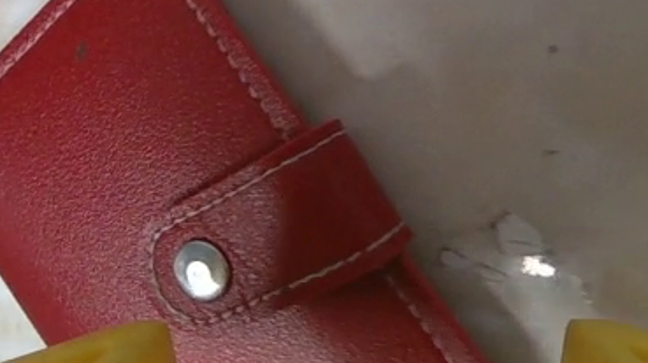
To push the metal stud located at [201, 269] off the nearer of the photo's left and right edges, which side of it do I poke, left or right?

right

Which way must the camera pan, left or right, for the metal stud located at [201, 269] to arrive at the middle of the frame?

left

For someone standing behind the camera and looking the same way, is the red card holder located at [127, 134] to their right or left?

left

